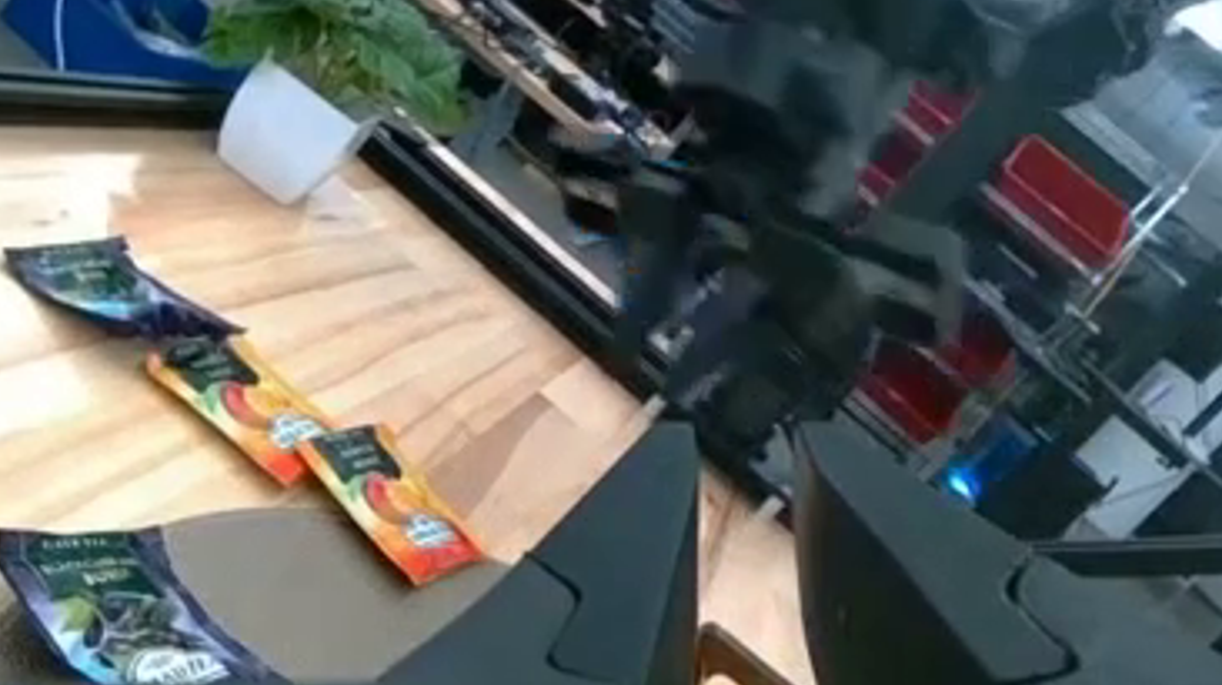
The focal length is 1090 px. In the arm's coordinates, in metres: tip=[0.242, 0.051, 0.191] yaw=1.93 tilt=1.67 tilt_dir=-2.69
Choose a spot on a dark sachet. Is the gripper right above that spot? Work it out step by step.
Dark sachet: pixel (88, 279)
Going straight down, the gripper lands: below the image
Error right in the image ≈ -0.151 m
Error up in the image ≈ 0.317 m
Image right, in the arm's axes = (cos(yaw), sin(yaw)) = (cos(1.93), sin(1.93)) = (-0.352, 0.936)
Image up, in the arm's axes = (-sin(yaw), cos(yaw)) = (-0.936, -0.352)
Move = error right × image right + error up × image up = -0.151 × (-0.352, 0.936) + 0.317 × (-0.936, -0.352) = (-0.244, -0.253) m
Target = tip + move = (0.242, 0.051) + (-0.244, -0.253) = (-0.002, -0.202) m
Distance to move = √((-0.244)² + (-0.253)²) = 0.351 m
Lined up (within 0.02 m)? 0.351 ≥ 0.02, so no
